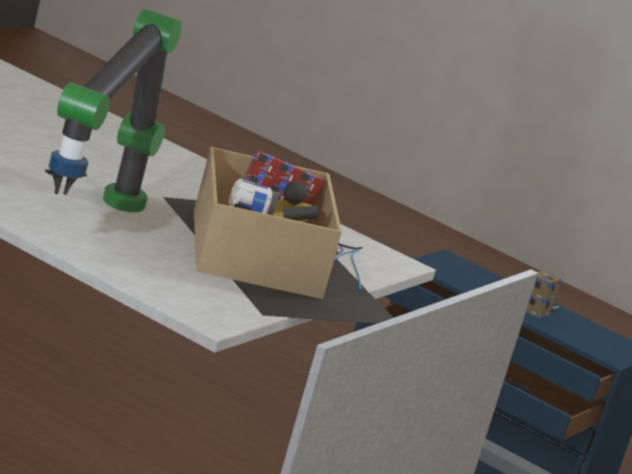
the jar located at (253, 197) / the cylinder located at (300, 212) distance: 0.12 meters
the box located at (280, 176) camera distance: 5.27 meters
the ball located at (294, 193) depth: 5.21 meters
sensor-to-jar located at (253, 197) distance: 5.09 meters
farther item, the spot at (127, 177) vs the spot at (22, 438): the spot at (22, 438)
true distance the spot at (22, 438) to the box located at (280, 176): 1.33 meters
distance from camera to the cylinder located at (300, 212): 5.10 meters
